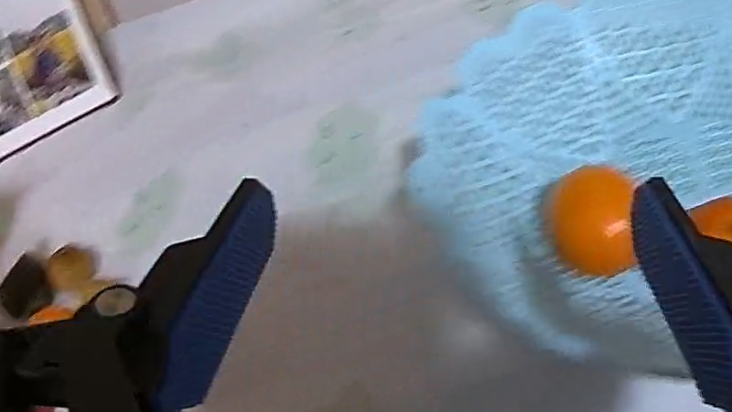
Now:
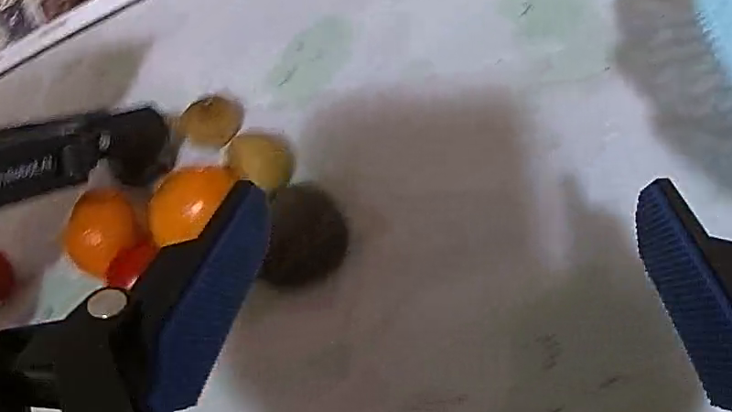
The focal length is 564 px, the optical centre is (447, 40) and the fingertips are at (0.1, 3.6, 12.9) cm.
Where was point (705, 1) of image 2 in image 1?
[444, 153]
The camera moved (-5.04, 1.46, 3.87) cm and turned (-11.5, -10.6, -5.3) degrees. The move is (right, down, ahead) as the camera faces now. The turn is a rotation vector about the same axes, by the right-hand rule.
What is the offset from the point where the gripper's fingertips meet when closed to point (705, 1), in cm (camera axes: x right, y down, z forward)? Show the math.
Same point in image 1: (444, 153)
Lens distortion: too large to triangulate
Depth by eye ≈ 16.2 cm
Right of the camera ≈ 8.0 cm
Down from the camera ≈ -1.2 cm
From the fingertips = (right, down, depth) - fingertips = (8.0, -1.2, 16.2) - (0.1, 3.6, 12.9) = (7.9, -4.8, 3.3) cm
If I closed now, would that point be between the fingertips? no
